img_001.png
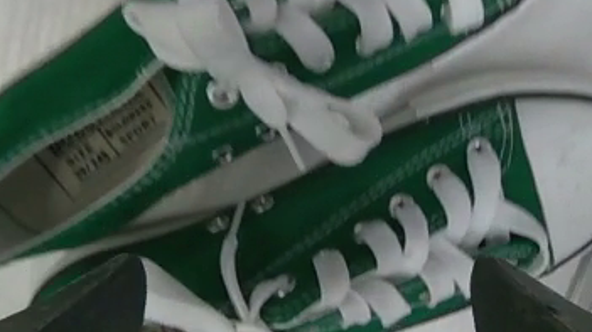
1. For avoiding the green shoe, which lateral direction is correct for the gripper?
right
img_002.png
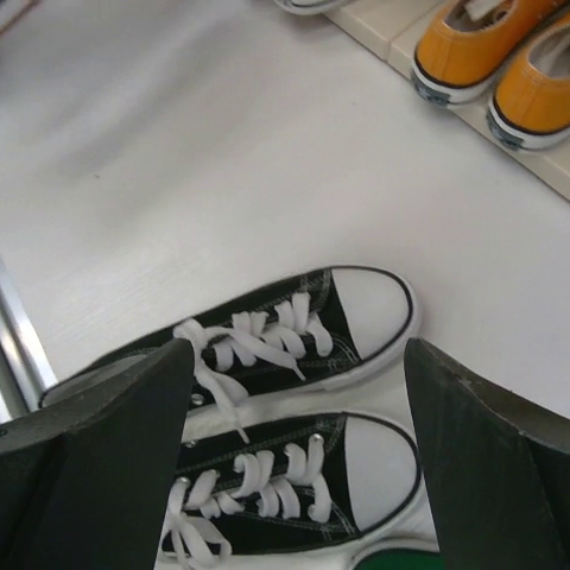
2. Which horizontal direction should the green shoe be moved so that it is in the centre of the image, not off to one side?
left
